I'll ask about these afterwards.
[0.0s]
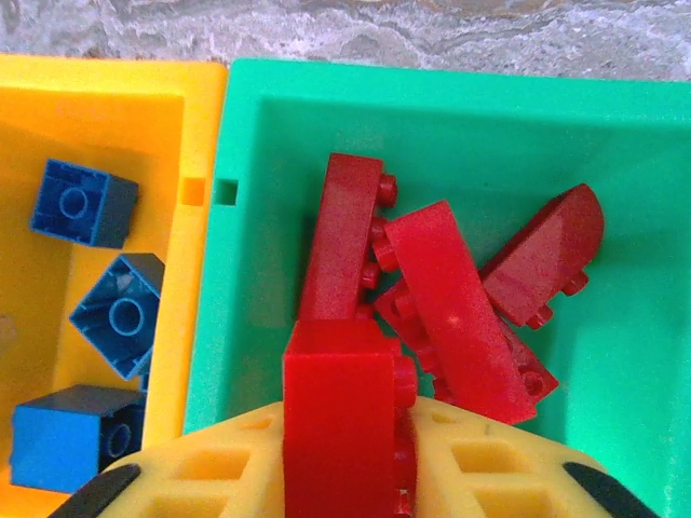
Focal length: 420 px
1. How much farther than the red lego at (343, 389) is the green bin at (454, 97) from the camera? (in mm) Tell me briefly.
By about 23 mm.
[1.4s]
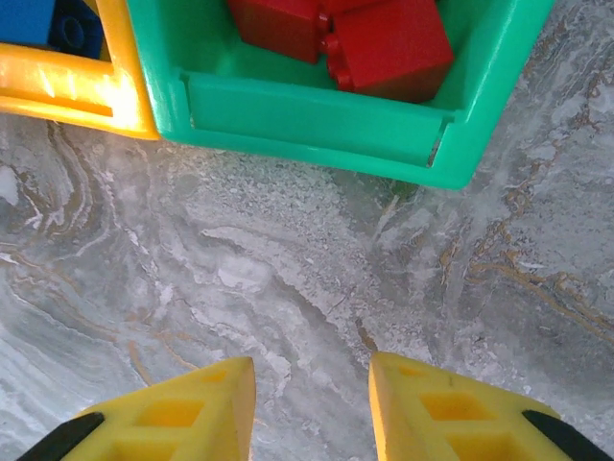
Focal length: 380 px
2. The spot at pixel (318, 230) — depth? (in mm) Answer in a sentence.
The camera is 169 mm from the spot at pixel (318, 230).
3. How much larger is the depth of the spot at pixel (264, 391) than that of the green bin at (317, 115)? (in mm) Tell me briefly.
by 31 mm
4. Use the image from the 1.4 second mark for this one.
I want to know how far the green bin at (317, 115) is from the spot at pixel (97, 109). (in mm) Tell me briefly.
Estimated: 88 mm.
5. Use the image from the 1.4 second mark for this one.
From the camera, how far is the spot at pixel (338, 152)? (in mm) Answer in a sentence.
I'd estimate 138 mm.
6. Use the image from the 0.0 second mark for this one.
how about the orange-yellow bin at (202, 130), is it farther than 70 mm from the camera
Yes.
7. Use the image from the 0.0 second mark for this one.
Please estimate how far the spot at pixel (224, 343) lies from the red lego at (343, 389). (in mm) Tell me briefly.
About 42 mm apart.
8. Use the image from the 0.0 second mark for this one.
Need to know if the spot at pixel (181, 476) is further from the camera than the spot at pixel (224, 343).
No.
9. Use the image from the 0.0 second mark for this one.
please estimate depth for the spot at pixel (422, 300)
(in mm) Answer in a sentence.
The spot at pixel (422, 300) sits about 118 mm away.
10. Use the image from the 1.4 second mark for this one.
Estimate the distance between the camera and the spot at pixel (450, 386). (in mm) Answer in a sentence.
Its depth is about 72 mm.
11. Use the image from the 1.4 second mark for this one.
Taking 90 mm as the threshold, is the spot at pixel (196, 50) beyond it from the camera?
Yes.
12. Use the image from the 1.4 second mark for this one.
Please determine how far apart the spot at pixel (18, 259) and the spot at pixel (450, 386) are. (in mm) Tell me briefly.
Somewhere around 203 mm.
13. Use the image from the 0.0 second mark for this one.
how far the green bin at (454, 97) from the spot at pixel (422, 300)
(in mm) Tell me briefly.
Roughly 53 mm in a straight line.
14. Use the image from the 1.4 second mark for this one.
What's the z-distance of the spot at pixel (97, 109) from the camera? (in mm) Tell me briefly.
About 147 mm.
